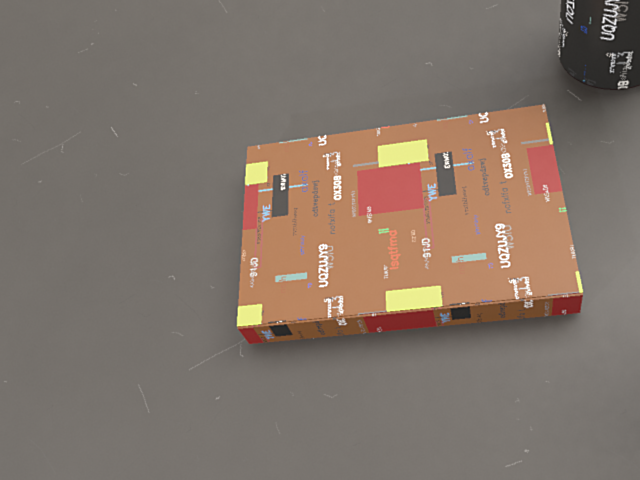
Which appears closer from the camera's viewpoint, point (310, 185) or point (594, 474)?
point (594, 474)

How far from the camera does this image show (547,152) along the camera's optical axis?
423mm

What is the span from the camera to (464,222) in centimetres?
41.2

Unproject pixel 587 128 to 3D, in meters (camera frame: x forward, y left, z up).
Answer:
(0.452, -0.157, 0.066)

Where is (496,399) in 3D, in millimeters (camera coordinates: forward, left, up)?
(382, -88, -79)

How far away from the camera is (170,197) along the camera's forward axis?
494 mm

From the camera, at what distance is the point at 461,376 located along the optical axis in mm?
392

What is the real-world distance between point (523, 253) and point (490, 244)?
1.8 cm

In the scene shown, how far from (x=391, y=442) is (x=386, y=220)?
0.119 m

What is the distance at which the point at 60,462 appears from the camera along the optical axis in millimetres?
416

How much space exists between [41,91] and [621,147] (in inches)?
16.06

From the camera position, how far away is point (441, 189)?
1.398 feet

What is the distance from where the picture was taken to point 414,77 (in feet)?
1.643

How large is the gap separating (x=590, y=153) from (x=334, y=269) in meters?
0.164

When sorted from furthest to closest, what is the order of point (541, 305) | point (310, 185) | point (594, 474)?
1. point (310, 185)
2. point (541, 305)
3. point (594, 474)

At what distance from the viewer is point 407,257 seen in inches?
16.10

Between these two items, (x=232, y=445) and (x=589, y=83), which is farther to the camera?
(x=589, y=83)
